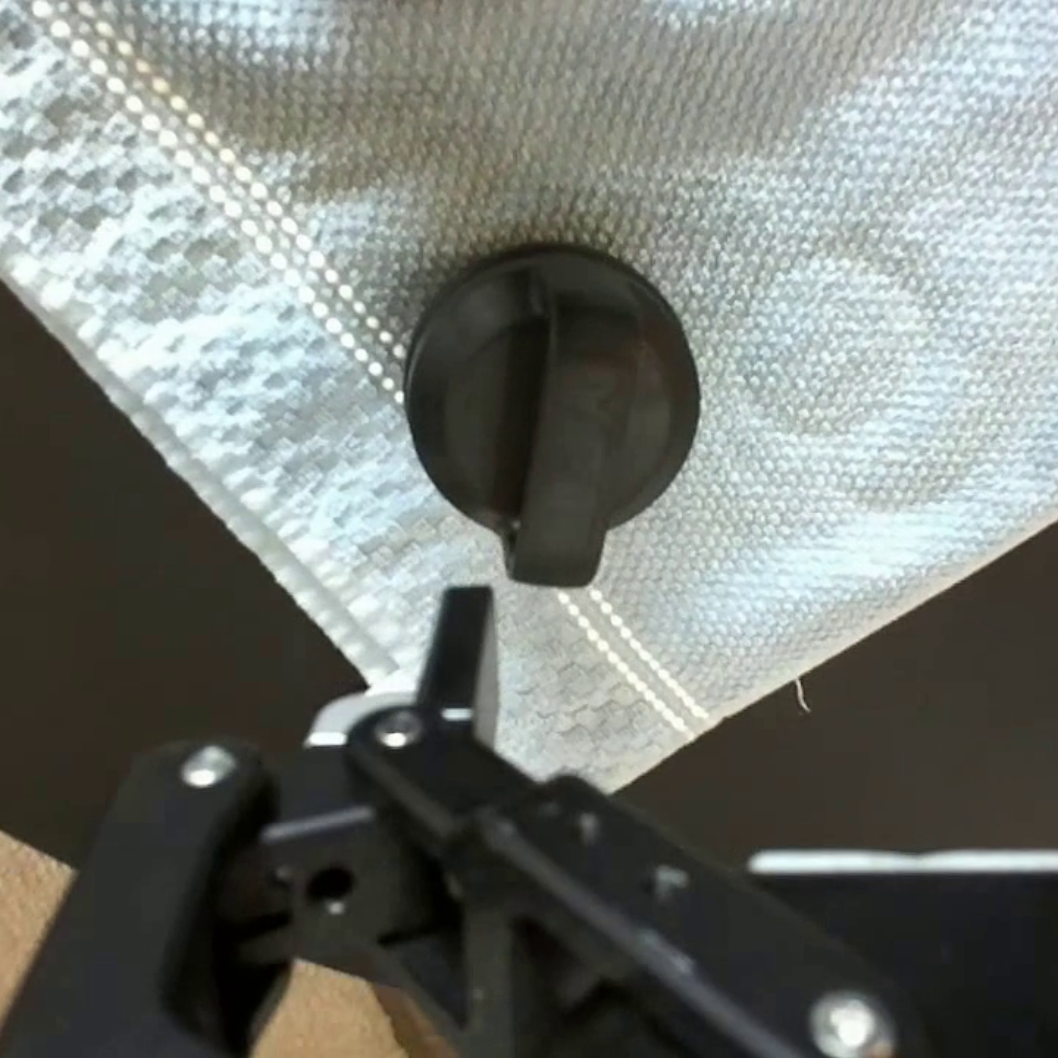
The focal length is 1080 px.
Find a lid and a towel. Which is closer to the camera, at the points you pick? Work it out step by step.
Lid: at (617, 397), depth ≈ 25.7 cm
Towel: at (897, 397), depth ≈ 33.4 cm
Comparison: 25.7 < 33.4
Closer: lid
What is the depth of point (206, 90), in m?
0.273
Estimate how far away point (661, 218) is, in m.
0.302
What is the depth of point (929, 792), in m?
0.414
